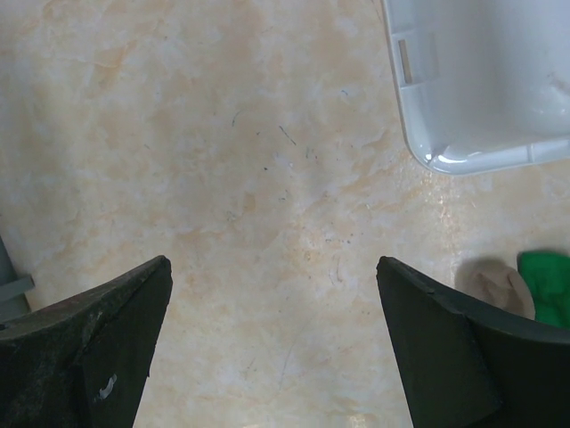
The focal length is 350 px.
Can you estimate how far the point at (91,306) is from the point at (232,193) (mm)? 275 millimetres
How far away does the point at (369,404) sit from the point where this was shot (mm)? 368 millimetres
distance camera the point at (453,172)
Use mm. 313 millimetres
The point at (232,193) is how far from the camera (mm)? 360 millimetres
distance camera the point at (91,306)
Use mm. 89 millimetres
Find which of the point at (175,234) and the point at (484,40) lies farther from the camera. The point at (175,234)
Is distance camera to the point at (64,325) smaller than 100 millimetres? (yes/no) Yes
